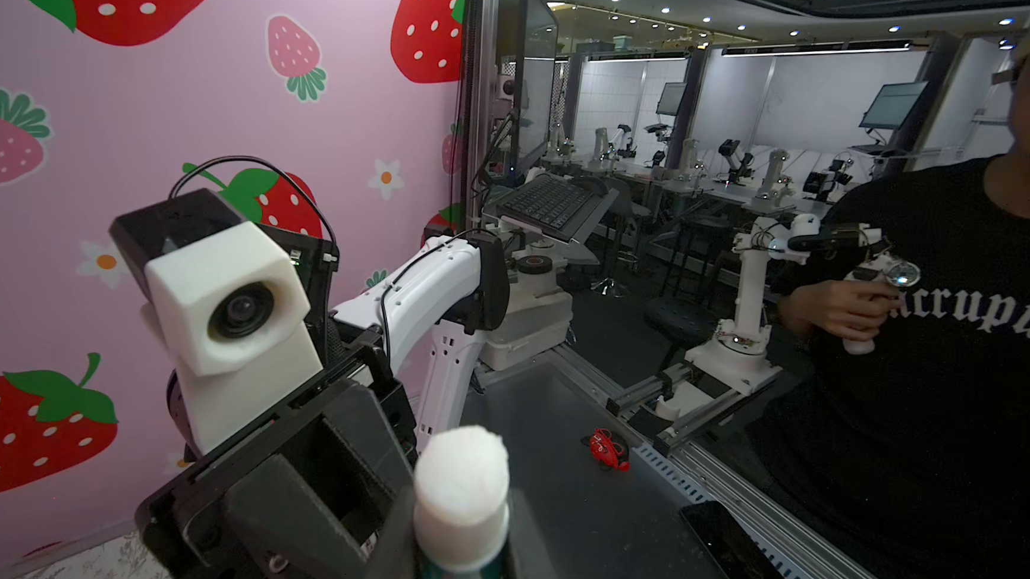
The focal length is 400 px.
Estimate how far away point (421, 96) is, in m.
0.621
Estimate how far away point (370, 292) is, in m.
0.370
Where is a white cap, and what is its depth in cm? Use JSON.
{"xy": [474, 536], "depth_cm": 6.7}
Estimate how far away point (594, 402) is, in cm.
83.1
